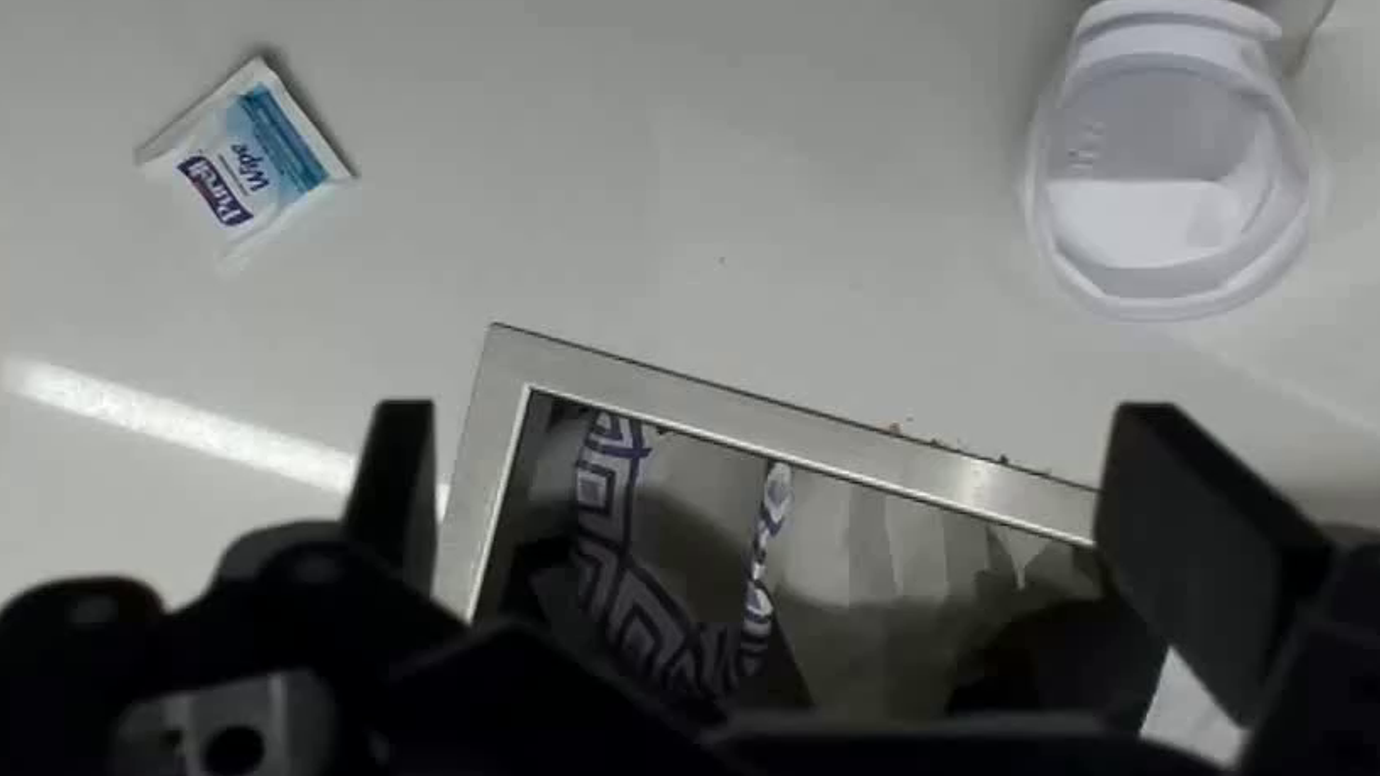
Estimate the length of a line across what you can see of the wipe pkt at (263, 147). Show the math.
Real size: about 5.0 cm
Opposite edges: (197, 202), (307, 112)
Size in the image = sqrt((307 - 197)^2 + (202 - 112)^2) = 142 px
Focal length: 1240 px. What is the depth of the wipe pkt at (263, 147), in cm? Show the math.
Depth = focal length * real size / size in the image = 1240 * 5.0 / 142 = 43.7 cm
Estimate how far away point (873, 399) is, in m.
0.388
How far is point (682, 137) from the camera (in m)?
0.386
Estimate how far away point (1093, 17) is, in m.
0.351
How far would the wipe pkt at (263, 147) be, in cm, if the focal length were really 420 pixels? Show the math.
Depth = focal length * real size / size in the image = 420 * 5.0 / 142 = 14.8 cm
